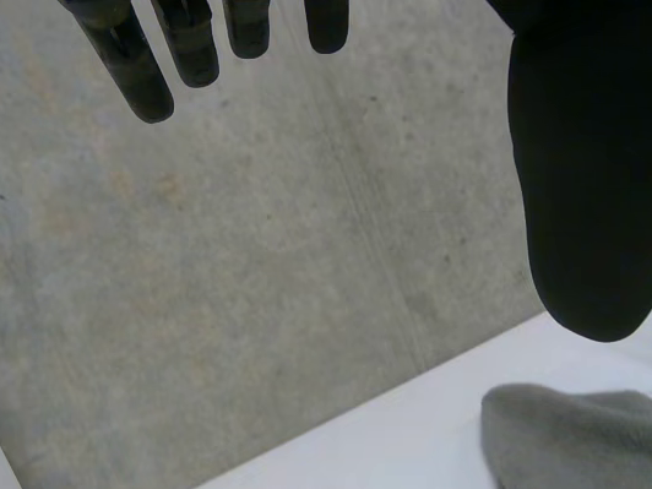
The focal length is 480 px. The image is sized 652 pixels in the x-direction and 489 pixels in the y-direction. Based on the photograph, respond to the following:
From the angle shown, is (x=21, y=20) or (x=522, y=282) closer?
(x=21, y=20)

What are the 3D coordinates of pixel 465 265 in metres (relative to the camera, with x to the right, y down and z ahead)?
(0.223, 0.033, 0.763)

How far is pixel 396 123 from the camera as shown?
0.73 metres

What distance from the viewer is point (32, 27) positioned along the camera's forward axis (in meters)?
0.62

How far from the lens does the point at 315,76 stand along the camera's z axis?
2.296ft

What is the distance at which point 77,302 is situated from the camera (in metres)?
0.66

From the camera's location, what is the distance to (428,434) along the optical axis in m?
0.60

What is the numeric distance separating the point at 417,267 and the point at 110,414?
48.5 cm

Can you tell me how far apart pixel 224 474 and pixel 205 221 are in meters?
0.36

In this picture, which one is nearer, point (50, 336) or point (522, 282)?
point (50, 336)

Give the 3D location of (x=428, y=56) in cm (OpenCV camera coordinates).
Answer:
(15.9, -29.1, 73.2)

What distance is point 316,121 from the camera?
2.310ft

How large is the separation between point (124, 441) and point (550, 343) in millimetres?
622

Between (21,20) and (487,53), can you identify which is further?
(487,53)

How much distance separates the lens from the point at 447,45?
0.74 metres

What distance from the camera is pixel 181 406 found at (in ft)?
2.27

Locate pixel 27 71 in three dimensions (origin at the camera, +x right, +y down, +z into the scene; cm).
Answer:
(-38.4, -22.3, 62.7)

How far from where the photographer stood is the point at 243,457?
70.9 centimetres

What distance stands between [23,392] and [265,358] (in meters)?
0.32

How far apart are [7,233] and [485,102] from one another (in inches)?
28.01

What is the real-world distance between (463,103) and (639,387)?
465 mm
